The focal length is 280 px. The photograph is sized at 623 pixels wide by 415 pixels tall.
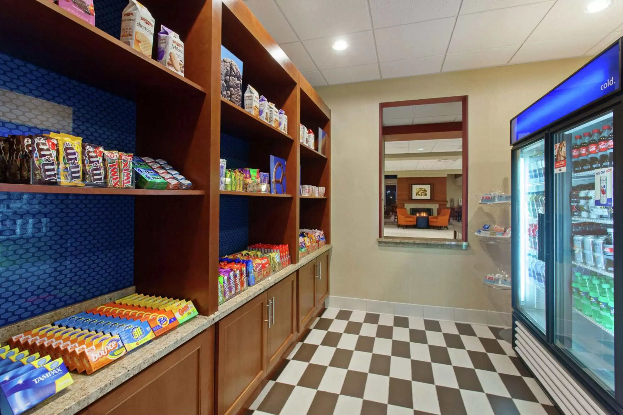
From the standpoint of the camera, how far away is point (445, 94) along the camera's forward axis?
3.47 metres

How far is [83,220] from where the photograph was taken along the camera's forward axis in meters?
1.38

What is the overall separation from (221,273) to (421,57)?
306 centimetres

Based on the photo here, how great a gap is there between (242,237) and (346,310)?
6.23 ft

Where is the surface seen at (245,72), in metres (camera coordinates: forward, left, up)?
(2.44, 0.58, 1.19)

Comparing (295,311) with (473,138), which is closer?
(295,311)

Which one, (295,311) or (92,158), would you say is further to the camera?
(295,311)

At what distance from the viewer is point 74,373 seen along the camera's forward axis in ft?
3.19

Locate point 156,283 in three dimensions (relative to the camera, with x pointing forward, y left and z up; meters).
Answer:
(1.59, 0.89, -0.44)

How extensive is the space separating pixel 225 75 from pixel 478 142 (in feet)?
9.98

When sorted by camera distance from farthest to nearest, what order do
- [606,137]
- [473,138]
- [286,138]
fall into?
[473,138]
[286,138]
[606,137]

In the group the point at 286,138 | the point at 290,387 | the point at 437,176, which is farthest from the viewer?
the point at 437,176

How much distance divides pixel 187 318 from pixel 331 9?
8.24 feet

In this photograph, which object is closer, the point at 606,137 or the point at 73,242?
the point at 73,242

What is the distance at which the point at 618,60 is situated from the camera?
4.48 feet

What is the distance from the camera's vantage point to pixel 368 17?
2406 millimetres

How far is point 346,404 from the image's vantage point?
1979 mm

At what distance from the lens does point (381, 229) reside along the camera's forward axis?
12.2 feet

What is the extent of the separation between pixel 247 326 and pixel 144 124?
1.41m

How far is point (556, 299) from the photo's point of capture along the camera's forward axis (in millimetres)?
2025

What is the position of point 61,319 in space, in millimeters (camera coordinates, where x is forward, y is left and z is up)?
(1267, 1146, -511)

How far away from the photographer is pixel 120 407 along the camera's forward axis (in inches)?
39.6

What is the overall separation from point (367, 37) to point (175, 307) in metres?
2.81
